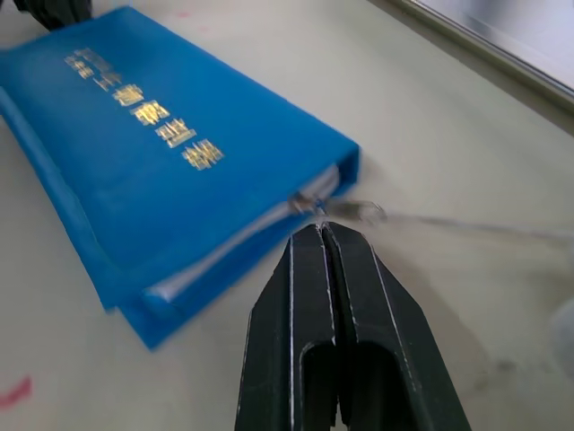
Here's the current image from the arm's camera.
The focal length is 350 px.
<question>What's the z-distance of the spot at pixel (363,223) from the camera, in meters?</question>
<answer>Roughly 0.118m.</answer>
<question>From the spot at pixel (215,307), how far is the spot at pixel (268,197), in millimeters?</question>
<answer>It comes to 38mm.</answer>
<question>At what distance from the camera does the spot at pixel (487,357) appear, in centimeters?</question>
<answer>About 9.1cm.</answer>
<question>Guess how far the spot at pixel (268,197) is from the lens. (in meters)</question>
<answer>The spot at pixel (268,197) sits about 0.112m away.</answer>
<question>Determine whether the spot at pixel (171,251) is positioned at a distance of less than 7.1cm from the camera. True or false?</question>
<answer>false</answer>
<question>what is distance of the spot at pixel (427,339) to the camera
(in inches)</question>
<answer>2.4in from the camera.</answer>
